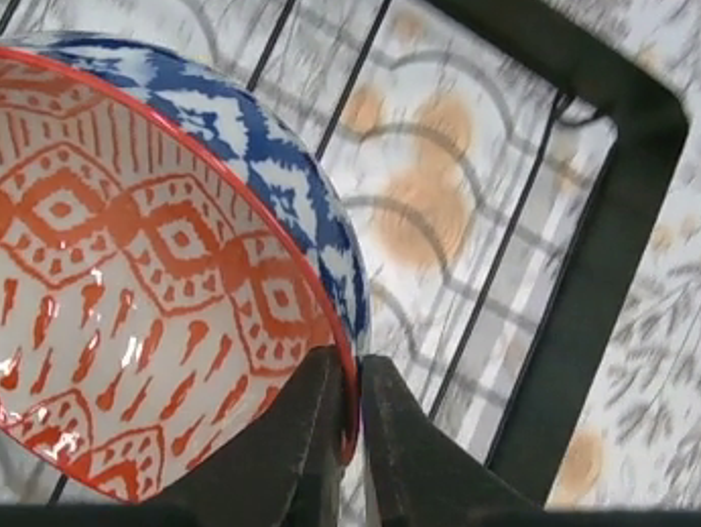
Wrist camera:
1. Give me the direct distance from point [506, 198] to point [553, 194]. (in mm)
26
2. How far back from the lens is point [317, 261], in mm?
128
3. what's the real distance point [429, 173] to point [439, 186]
(in mm)
7
4. Work out how much farther point [553, 194] lies from the camera than point [35, 3] does. (in mm)
69
5. Estimate the camera's range to point [506, 198]. (in mm)
377
6. How far from the camera would you say point [439, 186] is, in mm?
368
7. Camera distance of point [439, 216], in mm?
367
